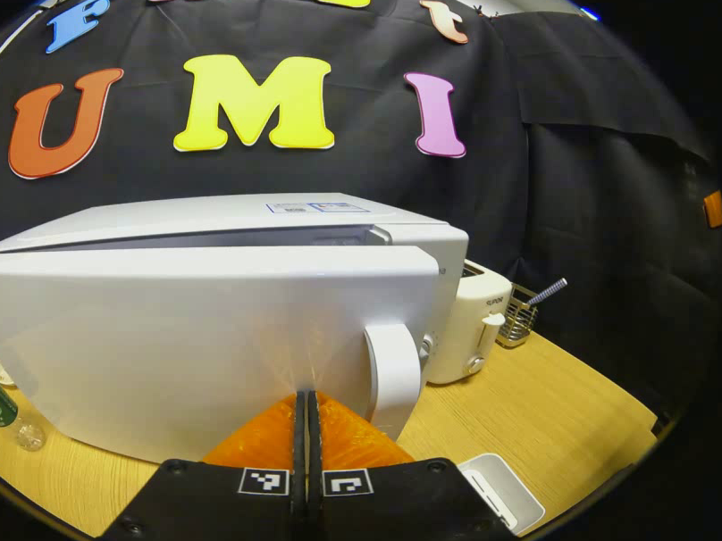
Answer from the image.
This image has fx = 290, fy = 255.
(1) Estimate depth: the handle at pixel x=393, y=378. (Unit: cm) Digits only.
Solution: 11.9
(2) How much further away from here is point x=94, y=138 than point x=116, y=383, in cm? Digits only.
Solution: 21.6
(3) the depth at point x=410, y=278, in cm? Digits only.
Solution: 13.0
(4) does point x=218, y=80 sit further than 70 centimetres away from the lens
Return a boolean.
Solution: false
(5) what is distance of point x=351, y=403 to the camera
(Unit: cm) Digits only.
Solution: 14.8
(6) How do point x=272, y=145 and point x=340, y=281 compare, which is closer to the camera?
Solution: point x=340, y=281
